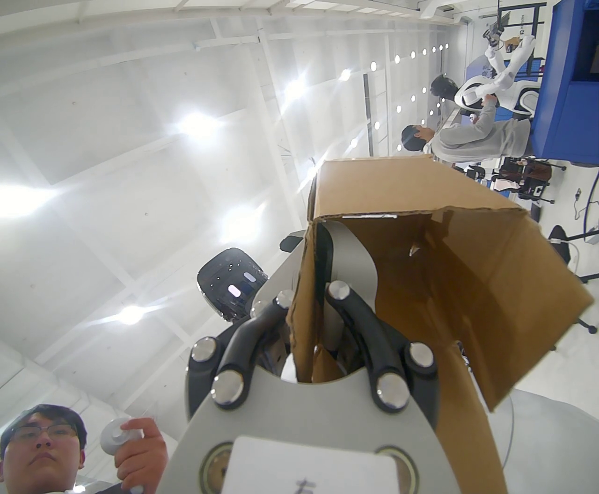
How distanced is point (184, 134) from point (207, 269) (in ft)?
11.253

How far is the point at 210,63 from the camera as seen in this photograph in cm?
327.4

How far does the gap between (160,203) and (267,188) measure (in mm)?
1754

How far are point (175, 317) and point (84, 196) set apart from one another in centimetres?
208.9

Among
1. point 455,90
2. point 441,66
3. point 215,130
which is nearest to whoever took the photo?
point 455,90

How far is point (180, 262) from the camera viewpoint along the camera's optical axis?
336.6 cm

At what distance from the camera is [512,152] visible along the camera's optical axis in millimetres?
1554

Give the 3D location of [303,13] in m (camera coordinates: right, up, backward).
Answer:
(-0.109, 4.228, -4.043)

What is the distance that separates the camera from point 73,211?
8.398 feet

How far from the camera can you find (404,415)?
54 millimetres

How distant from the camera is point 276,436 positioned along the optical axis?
0.052m

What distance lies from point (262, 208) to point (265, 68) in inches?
95.46

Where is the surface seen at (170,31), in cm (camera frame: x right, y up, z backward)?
(-197.2, 289.6, -290.3)

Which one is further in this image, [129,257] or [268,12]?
[268,12]

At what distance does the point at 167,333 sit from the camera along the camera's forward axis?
335.5cm

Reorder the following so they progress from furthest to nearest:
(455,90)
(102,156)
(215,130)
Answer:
(215,130) → (102,156) → (455,90)

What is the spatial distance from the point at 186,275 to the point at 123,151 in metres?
1.953

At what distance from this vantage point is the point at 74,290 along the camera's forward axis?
274.1 cm

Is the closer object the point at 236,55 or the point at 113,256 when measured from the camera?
the point at 113,256

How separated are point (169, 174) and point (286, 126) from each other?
2.233m

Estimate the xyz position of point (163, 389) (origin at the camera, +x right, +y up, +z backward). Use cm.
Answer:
(-227.0, -238.5, -327.0)

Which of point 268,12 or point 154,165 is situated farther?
point 268,12

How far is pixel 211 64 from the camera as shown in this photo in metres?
3.290
